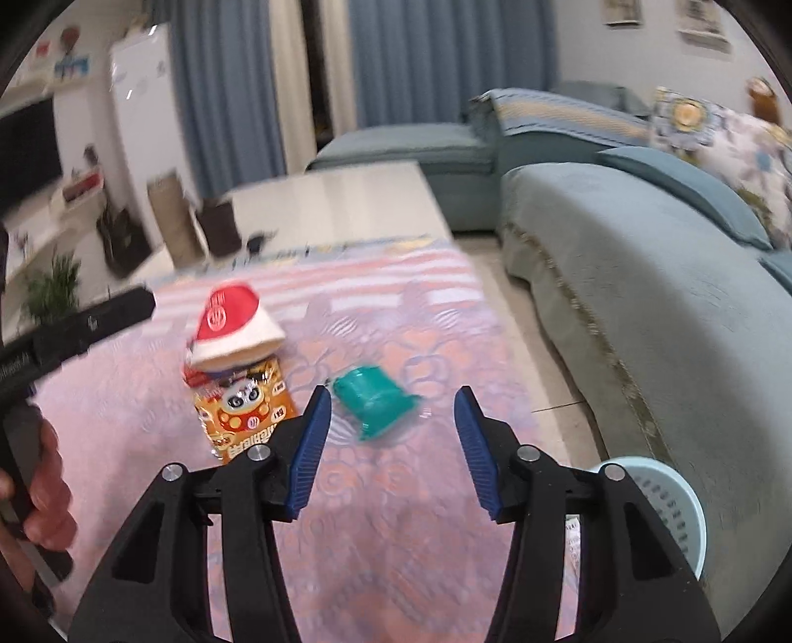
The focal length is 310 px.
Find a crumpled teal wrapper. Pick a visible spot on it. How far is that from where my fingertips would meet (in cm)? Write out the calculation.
Where the fingertips would meet: at (398, 404), depth ≈ 12.9 cm
Crumpled teal wrapper: at (376, 401), depth ≈ 19.4 cm
Forward = object depth - fingertip depth = 19.4 - 12.9 = 6.5 cm
Right of the fingertips ≈ -1.3 cm
Down from the fingertips ≈ 1.6 cm
Distance = sqrt(forward^2 + right^2 + down^2) = sqrt(6.5^2 + (-1.3)^2 + 1.6^2) = 6.8 cm
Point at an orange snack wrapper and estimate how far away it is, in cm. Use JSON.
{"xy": [243, 411], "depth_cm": 22.0}
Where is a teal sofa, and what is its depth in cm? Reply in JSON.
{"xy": [644, 277], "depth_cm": 35.9}
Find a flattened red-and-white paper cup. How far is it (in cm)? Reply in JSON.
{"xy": [233, 321], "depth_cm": 24.4}
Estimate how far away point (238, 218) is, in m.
0.65
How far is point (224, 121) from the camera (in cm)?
159.7
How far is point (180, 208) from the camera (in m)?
0.41
